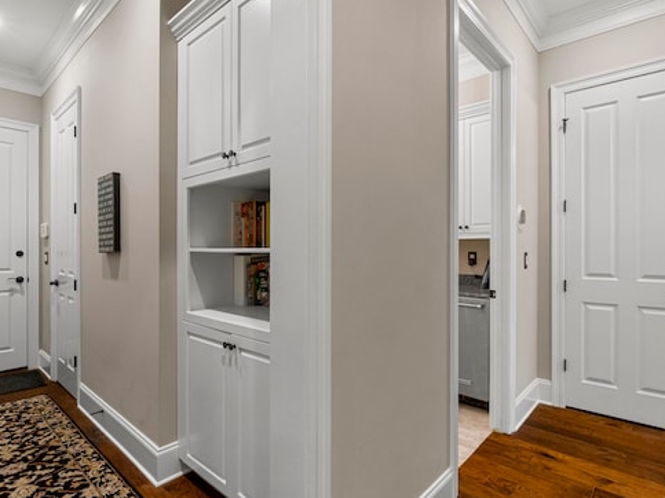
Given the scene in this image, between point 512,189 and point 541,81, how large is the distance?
1156 millimetres

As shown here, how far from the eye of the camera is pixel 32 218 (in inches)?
147

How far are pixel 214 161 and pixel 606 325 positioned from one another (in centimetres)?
281

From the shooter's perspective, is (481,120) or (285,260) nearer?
(285,260)

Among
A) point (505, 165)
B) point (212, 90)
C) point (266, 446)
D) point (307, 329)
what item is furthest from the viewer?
point (505, 165)

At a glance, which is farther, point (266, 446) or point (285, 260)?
point (266, 446)

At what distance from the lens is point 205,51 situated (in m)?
1.79

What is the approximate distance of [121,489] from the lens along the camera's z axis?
1.82 m

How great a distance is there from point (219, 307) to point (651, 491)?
90.9 inches

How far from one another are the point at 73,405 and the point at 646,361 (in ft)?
13.3

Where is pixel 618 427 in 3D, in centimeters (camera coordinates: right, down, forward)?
(189, 118, 260)

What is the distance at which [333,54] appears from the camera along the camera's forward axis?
120 cm

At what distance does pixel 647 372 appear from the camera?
2598 millimetres

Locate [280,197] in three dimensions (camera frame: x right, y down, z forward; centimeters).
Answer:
(-17, -17, 126)

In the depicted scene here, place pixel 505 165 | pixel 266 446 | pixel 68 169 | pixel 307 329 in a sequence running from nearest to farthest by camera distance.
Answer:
1. pixel 307 329
2. pixel 266 446
3. pixel 505 165
4. pixel 68 169

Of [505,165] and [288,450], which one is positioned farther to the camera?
[505,165]

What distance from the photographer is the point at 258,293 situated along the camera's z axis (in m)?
2.01

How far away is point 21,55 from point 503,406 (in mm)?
4788

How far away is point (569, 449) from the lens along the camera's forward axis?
2.30 metres

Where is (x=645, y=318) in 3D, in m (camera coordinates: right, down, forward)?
(2.07, 0.46, 2.61)

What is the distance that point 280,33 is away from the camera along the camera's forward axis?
4.08ft

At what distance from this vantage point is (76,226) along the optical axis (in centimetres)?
283

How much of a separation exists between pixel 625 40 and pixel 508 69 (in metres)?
0.96
